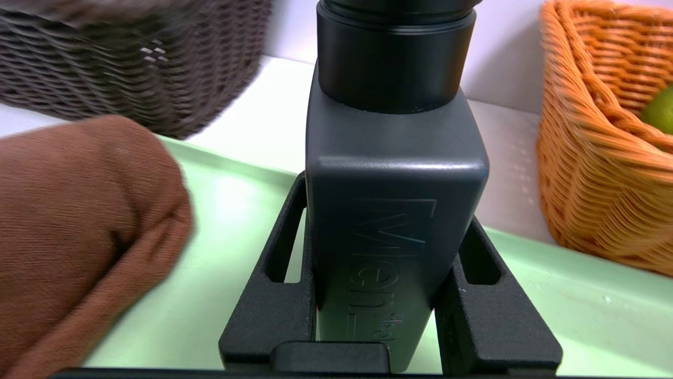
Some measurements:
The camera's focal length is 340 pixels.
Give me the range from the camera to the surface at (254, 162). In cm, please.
It's about 21.5 centimeters away.
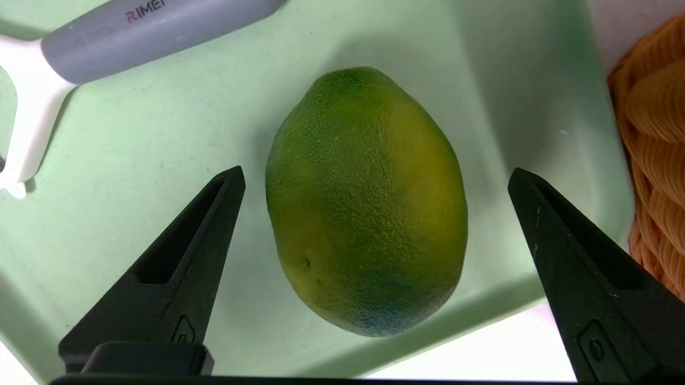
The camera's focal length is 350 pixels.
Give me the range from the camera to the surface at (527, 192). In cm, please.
It's about 11.5 centimeters away.
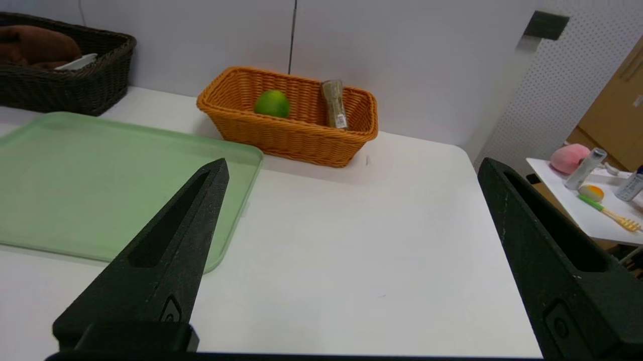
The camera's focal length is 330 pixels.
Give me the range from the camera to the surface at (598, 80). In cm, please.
It's about 129.5 centimeters away.
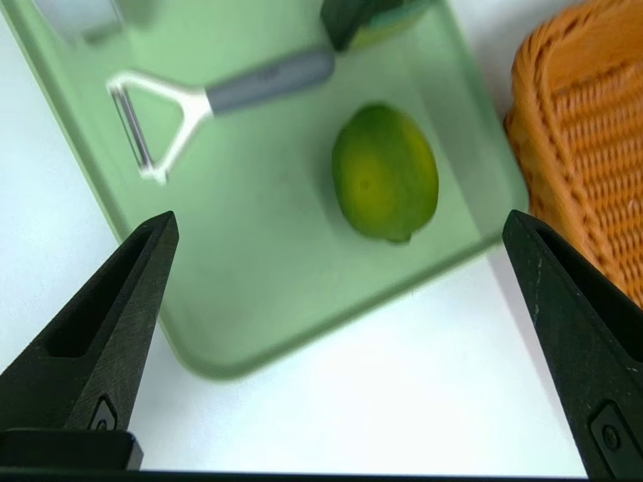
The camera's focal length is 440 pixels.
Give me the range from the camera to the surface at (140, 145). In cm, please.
It's about 27.7 centimeters away.
